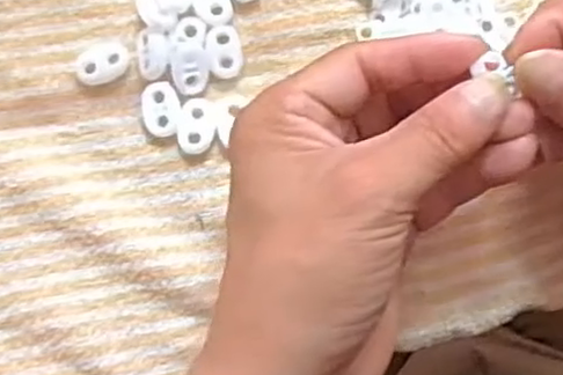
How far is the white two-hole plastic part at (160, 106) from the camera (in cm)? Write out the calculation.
Endpoints: (160, 81), (160, 139)
Real span ≈ 2.4 cm
Span in the image = 139 − 81 = 58 px
Focal length ≈ 770 px
Distance = focal length × real span / span in the image = 770 × 2.4 / 58 = 31.9 cm
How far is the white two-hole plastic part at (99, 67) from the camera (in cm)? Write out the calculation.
Endpoints: (74, 64), (131, 63)
Real span ≈ 2.4 cm
Span in the image = √((131 − 74)² + (64 − 63)²) = 57 px
Distance = focal length × real span / span in the image = 770 × 2.4 / 57 = 32.4 cm
